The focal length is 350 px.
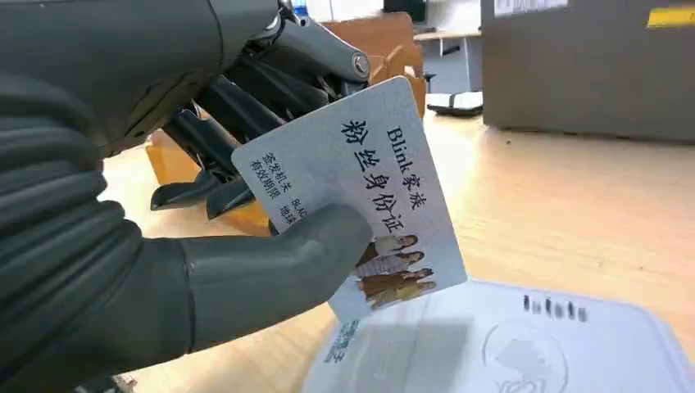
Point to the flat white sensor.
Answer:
[508, 345]

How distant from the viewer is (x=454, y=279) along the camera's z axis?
153 mm

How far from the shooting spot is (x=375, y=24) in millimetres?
294

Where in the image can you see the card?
(361, 188)

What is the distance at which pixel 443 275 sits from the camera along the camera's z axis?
0.500 ft
